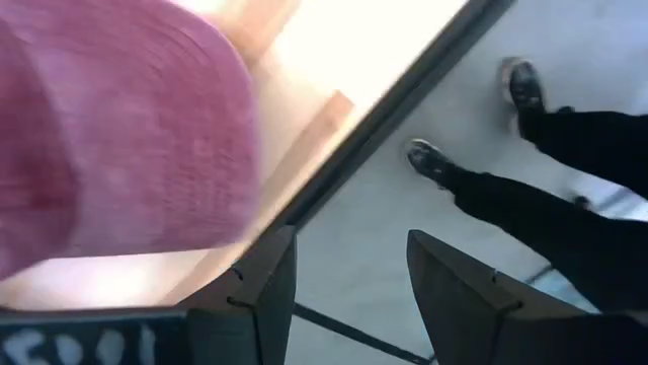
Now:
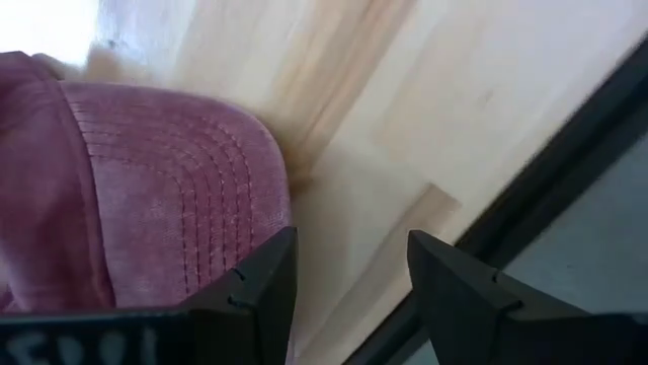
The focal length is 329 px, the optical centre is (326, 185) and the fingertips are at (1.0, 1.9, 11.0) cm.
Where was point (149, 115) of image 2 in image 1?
[98, 7]
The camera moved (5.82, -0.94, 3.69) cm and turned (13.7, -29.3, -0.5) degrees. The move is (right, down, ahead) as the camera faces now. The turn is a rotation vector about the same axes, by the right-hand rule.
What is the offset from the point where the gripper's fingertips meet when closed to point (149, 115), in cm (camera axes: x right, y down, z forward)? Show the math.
Match in image 1: (98, 7)
Lens distortion: small
With the camera's turn undone = (98, 7) rotated by (-13.7, 29.3, 0.5) degrees = (305, 119)
Shift in x = 305 − 149 = 156 px
Pixels from centre = 305 − 326 = -21 px
Depth = (focal length × move right − pixels from centre × move ahead) / shift = (329 × 5.82 − (-21) × 3.69) / 156 = (1914.78 − (-77.49)) / 156 = 1992.27 / 156 = 12.8 cm
Right of the camera = (x − centre x) × depth / focal length = (149 − 326) × 12.8 / 329 = -6.9 cm
Down from the camera = (y − centre y) × depth / focal length = (115 − 185) × 12.8 / 329 = -2.7 cm
Offset = (right, down, depth) − fingertips = (-6.9, -2.7, 12.8) − (1.0, 1.9, 11.0) = (-7.9, -4.6, 1.8) cm
Between the fingers? no
